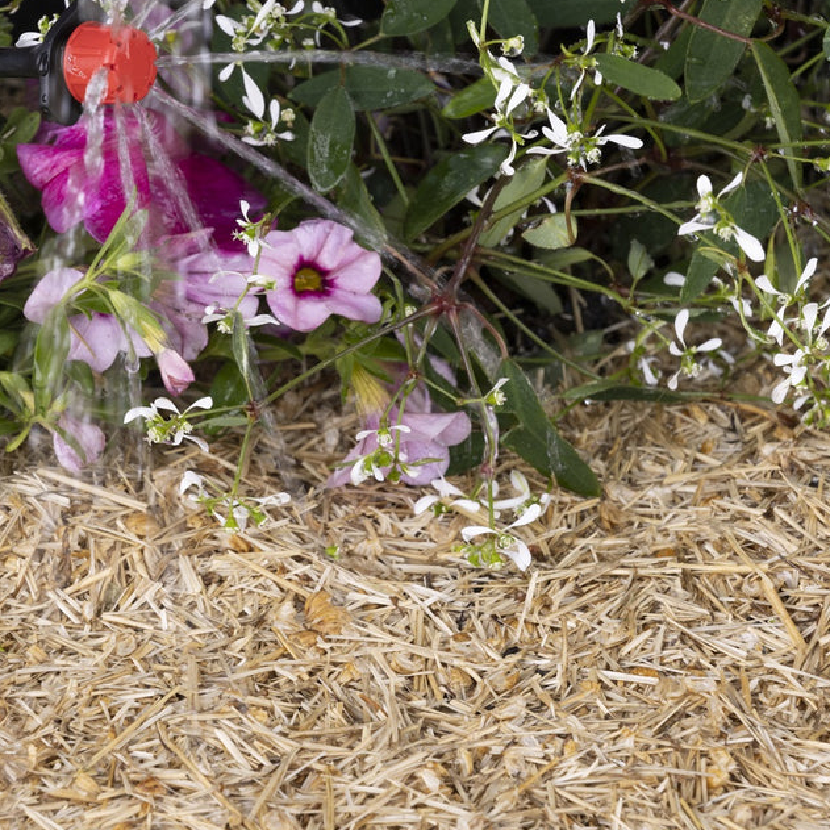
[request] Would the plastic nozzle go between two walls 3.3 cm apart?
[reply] Yes.
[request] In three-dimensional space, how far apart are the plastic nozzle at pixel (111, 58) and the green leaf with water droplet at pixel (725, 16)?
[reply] Roughly 14.0 cm.
